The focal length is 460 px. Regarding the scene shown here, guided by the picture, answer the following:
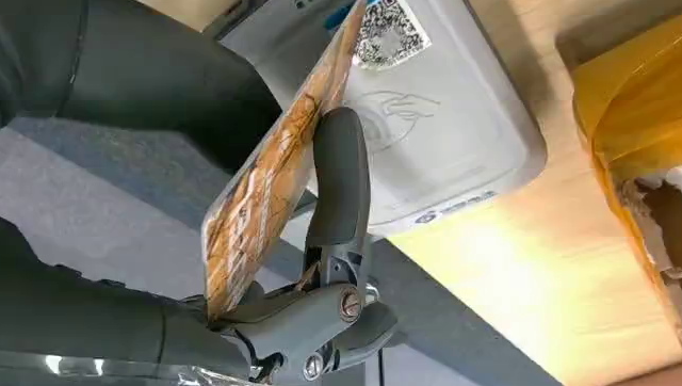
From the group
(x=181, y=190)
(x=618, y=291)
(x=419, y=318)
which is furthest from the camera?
(x=419, y=318)

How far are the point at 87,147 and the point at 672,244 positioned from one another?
56.60 inches

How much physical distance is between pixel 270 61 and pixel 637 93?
111mm

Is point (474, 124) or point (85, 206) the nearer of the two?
point (474, 124)

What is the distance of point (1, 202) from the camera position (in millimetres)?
1506

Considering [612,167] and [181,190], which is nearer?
[612,167]

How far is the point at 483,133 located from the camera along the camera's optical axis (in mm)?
167

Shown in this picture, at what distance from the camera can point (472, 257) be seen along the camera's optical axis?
0.29 m

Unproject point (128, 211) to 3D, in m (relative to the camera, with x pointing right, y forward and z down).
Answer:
(-0.751, 1.564, 0.066)

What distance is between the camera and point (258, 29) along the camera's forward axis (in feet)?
0.47

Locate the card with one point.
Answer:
[278,177]

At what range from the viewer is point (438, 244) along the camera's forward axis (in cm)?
27.9

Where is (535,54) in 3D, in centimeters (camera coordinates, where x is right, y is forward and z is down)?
(7.1, 17.7, -5.0)

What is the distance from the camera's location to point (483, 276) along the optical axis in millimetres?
313

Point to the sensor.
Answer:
[426, 107]

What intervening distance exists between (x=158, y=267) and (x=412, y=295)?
1140 mm

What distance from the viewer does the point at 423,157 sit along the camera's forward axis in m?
0.18

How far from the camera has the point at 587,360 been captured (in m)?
0.45
